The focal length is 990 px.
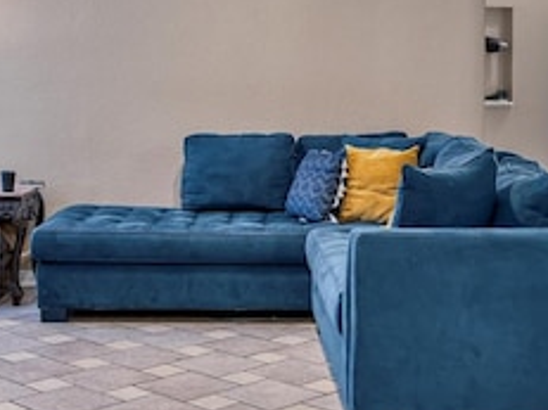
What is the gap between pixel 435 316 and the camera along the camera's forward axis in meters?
3.24

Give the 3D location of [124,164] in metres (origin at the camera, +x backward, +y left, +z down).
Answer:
(-6.11, 0.93, -0.25)

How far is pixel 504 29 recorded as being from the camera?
25.6 feet

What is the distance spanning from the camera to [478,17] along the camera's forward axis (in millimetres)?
6053

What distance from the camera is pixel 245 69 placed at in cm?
607

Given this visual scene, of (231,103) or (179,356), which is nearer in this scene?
(179,356)

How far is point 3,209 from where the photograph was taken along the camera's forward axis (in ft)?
17.8

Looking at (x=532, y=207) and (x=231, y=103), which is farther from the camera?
(x=231, y=103)

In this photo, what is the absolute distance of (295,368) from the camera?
4266mm

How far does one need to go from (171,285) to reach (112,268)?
310 millimetres

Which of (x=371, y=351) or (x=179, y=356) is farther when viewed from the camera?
(x=179, y=356)

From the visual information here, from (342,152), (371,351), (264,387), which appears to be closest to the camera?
(371,351)

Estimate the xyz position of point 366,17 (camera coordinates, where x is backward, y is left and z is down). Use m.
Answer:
(-6.05, -0.57, -1.16)

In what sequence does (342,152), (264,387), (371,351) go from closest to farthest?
(371,351) < (264,387) < (342,152)

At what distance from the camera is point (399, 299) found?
3.23 m

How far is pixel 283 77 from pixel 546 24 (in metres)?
2.76

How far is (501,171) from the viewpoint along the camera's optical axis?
424cm

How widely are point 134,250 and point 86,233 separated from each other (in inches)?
10.1

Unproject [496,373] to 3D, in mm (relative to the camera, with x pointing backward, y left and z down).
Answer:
(-3301, -720, 539)

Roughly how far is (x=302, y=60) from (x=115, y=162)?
133 centimetres

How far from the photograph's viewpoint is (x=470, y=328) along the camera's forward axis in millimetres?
3257

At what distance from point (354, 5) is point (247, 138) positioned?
110cm

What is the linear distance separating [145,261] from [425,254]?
210 cm
